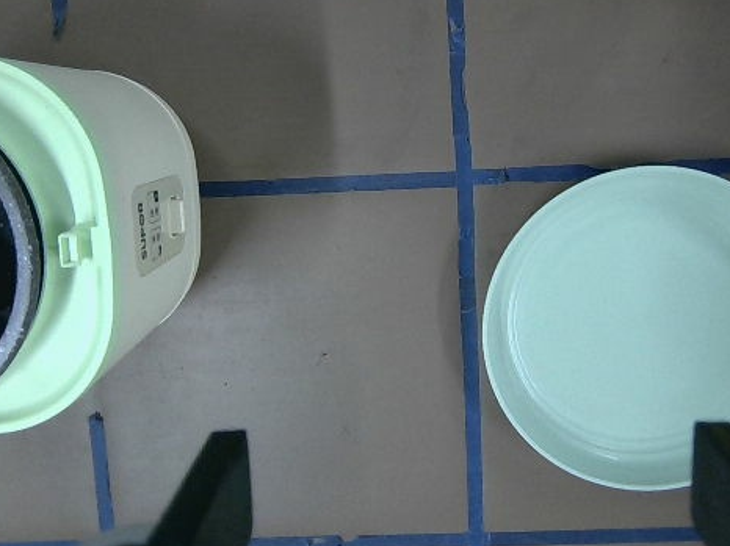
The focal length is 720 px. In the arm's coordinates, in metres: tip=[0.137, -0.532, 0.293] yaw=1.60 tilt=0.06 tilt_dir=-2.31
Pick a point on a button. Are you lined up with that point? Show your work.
Button: at (176, 216)
Where the gripper would land: (454, 246)
Error right in the picture ≈ -0.147 m
Error up in the picture ≈ 0.029 m
Picture right, in the arm's axes = (cos(yaw), sin(yaw)) = (cos(1.60), sin(1.60)) = (-0.029, 1.000)
Picture up, in the arm's axes = (-sin(yaw), cos(yaw)) = (-1.000, -0.029)
Move = error right * picture right + error up * picture up = -0.147 * (-0.029, 1.000) + 0.029 * (-1.000, -0.029) = (-0.025, -0.148) m
New position = tip + move = (0.137, -0.532) + (-0.025, -0.148) = (0.112, -0.680) m
Length of the move = sqrt((-0.025)^2 + (-0.148)^2) = 0.150 m
Lined up (within 0.02 m)? 0.150 >= 0.02, so no
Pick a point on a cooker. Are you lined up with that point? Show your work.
Cooker: at (127, 163)
Where the gripper would land: (454, 246)
Error right in the picture ≈ -0.149 m
Error up in the picture ≈ 0.059 m
Picture right, in the arm's axes = (cos(yaw), sin(yaw)) = (cos(1.60), sin(1.60)) = (-0.029, 1.000)
Picture up, in the arm's axes = (-sin(yaw), cos(yaw)) = (-1.000, -0.029)
Move = error right * picture right + error up * picture up = -0.149 * (-0.029, 1.000) + 0.059 * (-1.000, -0.029) = (-0.055, -0.151) m
New position = tip + move = (0.137, -0.532) + (-0.055, -0.151) = (0.082, -0.683) m
Length of the move = sqrt((-0.055)^2 + (-0.151)^2) = 0.161 m
Lined up (within 0.02 m)? 0.161 >= 0.02, so no
